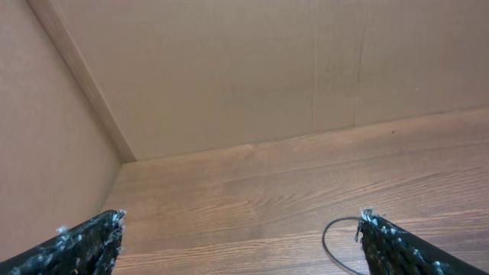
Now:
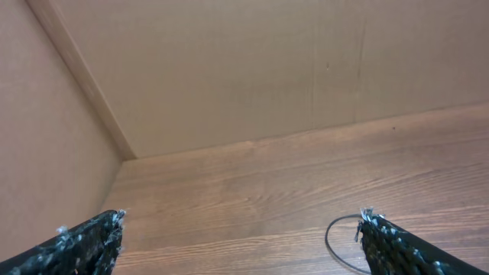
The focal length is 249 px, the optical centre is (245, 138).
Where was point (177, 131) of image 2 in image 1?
[177, 133]
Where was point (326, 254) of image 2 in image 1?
[325, 258]
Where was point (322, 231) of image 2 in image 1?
[322, 235]
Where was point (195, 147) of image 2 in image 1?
[195, 149]
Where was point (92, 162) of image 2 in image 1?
[92, 164]
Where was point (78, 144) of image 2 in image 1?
[78, 146]
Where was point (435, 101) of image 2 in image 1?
[435, 105]
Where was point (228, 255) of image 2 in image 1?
[227, 258]
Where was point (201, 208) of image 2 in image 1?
[201, 210]
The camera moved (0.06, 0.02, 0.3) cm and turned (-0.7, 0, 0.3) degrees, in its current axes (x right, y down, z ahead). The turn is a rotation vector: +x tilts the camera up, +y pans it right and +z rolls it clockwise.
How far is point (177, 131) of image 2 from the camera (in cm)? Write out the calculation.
Match in image 1: (177, 133)
Lens distortion: small
Corrected for the turn = (177, 133) rotated by (0.7, 0, -0.3) degrees = (177, 130)
Shift in y = 130 − 131 = -1 px, too small to triangulate
Depth ≈ 87.7 cm
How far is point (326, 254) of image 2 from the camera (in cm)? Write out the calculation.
Match in image 1: (325, 258)
Lens distortion: small
Corrected for the turn = (325, 258) rotated by (0.7, 0, -0.3) degrees = (325, 254)
Shift in x = 325 − 326 = -1 px, too small to triangulate
Depth ≈ 55.1 cm
